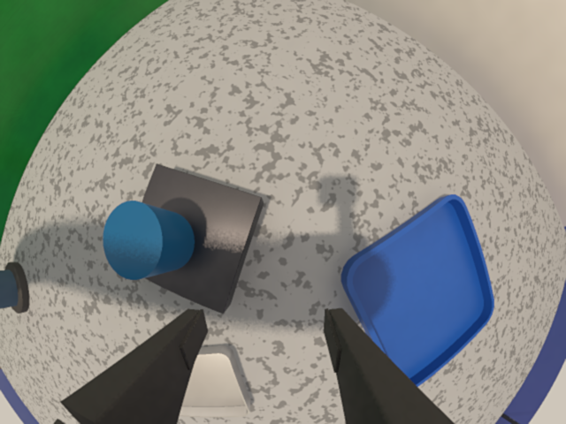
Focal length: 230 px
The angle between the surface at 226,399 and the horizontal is 0 degrees.
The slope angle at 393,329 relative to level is 0 degrees.
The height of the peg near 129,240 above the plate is 5.4 cm.
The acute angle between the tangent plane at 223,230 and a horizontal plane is 0 degrees.
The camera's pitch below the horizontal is 83 degrees.
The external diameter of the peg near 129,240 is 5.0 cm.
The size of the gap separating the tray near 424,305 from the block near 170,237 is 8.9 cm.
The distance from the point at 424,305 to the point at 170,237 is 24.7 cm.
